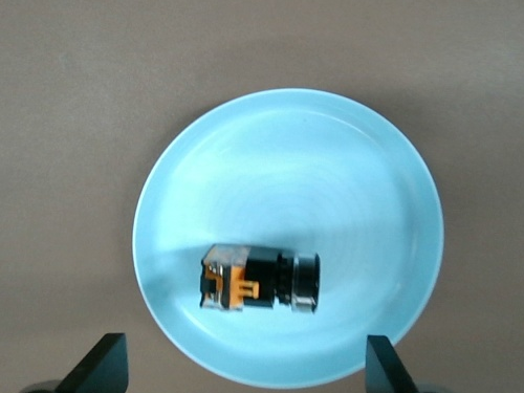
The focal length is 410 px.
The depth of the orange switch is 8.9 inches.
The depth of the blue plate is 9.8 inches.
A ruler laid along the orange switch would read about 2.6 inches.
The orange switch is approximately 1.4 inches in width.
